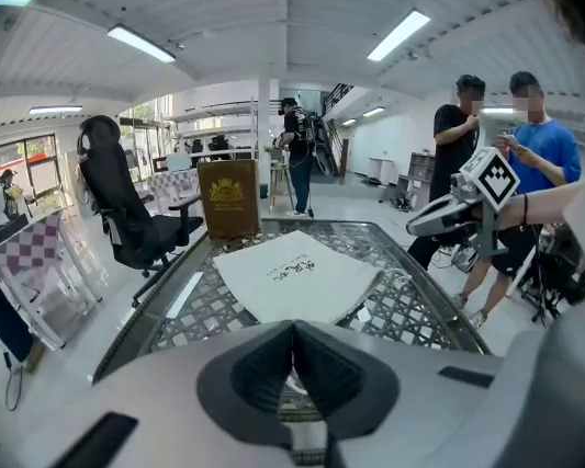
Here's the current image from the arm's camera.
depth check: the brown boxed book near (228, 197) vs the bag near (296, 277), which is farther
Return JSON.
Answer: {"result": "brown boxed book"}
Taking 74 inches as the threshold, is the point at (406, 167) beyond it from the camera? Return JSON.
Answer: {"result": true}
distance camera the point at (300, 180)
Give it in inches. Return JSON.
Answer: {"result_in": 92.1}
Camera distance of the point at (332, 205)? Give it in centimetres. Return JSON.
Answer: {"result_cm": 335.3}
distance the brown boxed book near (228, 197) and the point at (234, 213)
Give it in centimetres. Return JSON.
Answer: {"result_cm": 4.7}
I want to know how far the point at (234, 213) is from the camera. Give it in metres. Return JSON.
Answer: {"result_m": 0.462}
